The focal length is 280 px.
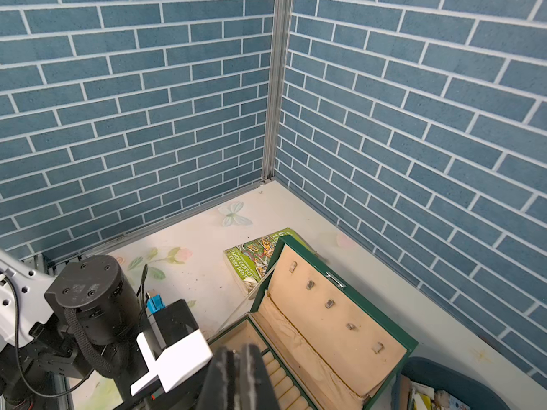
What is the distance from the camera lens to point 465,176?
1.945 feet

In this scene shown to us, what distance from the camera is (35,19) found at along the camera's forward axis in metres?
0.42

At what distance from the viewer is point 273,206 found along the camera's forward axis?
0.90 meters

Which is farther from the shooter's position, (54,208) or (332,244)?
(332,244)

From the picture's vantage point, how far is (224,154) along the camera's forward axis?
34.60 inches

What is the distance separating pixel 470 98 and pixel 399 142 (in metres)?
0.14

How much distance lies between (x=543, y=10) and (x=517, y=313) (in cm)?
47.7

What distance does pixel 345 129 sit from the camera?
0.75 meters

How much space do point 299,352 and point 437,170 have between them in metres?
0.43

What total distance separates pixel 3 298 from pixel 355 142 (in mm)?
724

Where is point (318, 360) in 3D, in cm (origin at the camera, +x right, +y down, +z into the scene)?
(6.8, 23.5, 48.2)

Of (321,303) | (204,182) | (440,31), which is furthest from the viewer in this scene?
(204,182)

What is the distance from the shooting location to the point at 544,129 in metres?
0.49

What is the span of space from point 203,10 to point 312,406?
2.467ft

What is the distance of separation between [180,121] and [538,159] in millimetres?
700

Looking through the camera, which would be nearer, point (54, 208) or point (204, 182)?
point (54, 208)

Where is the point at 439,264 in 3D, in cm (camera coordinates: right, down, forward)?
(35.7, 12.0, 69.3)

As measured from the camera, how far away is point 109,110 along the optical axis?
0.58m

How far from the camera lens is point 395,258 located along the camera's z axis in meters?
0.77

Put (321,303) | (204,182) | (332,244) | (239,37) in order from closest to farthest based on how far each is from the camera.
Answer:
(321,303) < (239,37) < (332,244) < (204,182)

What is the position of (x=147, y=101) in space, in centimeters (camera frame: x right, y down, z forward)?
(-30.1, -22.9, 62.6)

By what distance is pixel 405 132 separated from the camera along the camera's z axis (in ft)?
2.12

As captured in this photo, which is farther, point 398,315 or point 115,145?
point 398,315
